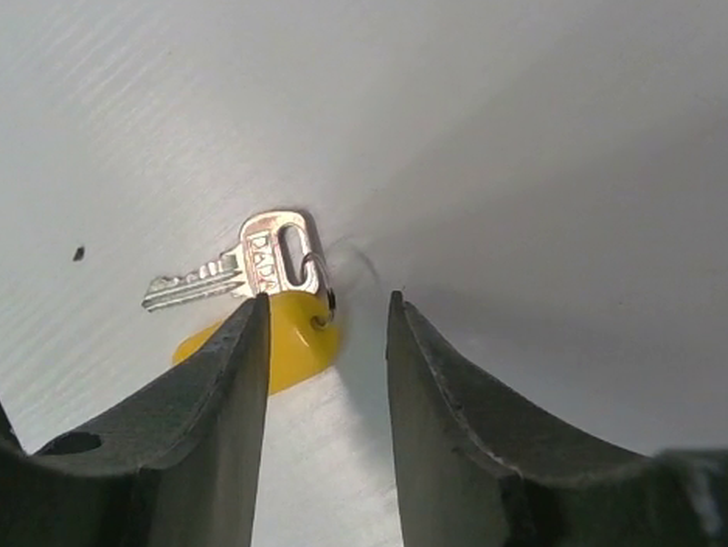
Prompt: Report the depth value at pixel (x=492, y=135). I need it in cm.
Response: 14.8 cm

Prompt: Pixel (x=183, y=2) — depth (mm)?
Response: 172 mm

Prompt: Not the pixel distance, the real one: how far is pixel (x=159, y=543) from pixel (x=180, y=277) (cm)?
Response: 12.9 cm

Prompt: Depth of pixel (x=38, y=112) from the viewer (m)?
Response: 0.191 m

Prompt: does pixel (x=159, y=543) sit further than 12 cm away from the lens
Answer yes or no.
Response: No

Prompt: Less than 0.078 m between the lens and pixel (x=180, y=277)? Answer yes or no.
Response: No

